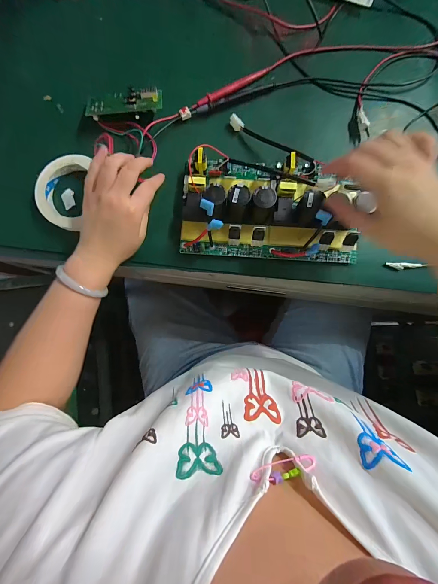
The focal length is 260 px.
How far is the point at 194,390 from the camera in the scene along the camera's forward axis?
288mm

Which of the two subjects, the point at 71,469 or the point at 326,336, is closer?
the point at 71,469

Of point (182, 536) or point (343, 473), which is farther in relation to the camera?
point (343, 473)

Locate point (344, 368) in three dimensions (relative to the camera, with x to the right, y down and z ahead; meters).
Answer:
(0.235, 0.143, 0.487)

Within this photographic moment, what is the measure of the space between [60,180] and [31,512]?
0.38 m

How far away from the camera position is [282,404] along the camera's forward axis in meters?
0.29

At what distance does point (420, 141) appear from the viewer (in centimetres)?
24.5

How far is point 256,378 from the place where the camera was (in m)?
0.31

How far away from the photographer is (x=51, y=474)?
0.669 feet

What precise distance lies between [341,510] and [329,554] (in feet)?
0.10

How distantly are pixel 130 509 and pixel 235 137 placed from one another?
0.44 metres

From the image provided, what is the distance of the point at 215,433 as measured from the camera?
25.4 centimetres

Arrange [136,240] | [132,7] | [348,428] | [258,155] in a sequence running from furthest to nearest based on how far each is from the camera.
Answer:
[132,7] → [258,155] → [136,240] → [348,428]

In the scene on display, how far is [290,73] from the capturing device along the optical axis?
0.39 m

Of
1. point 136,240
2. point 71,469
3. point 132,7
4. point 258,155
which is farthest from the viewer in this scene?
point 132,7

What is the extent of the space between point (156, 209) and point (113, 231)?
0.07 meters

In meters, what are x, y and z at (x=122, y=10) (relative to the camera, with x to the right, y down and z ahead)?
(-0.155, -0.453, 0.416)

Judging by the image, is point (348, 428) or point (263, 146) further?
point (263, 146)

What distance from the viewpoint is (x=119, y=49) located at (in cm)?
43.7

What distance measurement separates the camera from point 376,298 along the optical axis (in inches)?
16.45

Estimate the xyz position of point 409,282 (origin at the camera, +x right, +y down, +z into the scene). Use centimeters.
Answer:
(26.3, -1.3, 35.6)

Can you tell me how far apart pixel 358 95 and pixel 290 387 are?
0.42 m

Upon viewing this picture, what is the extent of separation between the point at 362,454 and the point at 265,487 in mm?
96
